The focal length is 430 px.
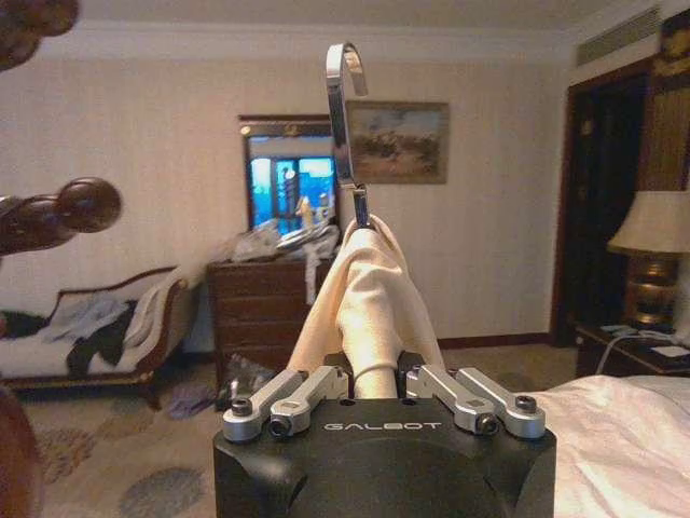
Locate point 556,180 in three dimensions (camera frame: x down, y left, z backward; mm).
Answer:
(-688, -1742, -3507)

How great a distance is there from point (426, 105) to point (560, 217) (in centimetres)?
142.9

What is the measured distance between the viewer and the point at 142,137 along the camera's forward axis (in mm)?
3106

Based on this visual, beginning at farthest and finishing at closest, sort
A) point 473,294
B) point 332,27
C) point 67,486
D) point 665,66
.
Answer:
point 473,294, point 332,27, point 665,66, point 67,486

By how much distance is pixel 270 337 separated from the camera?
2955 mm

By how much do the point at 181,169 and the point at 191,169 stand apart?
71mm

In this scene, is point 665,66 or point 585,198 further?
point 585,198

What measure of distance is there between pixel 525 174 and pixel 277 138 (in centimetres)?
201.3

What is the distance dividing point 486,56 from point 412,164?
999 millimetres

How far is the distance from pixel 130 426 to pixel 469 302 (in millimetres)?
2664

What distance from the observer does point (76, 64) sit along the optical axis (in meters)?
2.98

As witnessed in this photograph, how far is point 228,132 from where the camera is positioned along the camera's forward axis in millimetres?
3161

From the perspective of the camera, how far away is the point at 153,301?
103.84 inches

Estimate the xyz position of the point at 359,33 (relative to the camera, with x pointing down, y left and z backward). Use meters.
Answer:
(-1.705, -0.095, -3.139)

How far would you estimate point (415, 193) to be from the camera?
339.9 centimetres

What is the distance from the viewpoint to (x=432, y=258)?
11.529ft

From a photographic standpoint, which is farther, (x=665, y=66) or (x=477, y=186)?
(x=477, y=186)

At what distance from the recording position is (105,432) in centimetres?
247.3

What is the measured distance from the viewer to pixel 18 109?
2.99 metres

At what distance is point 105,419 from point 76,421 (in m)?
0.17

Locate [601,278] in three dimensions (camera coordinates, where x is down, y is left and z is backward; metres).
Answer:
(0.119, -1.994, -3.311)

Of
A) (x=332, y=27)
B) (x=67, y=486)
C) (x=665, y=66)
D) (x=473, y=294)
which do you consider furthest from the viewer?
(x=473, y=294)
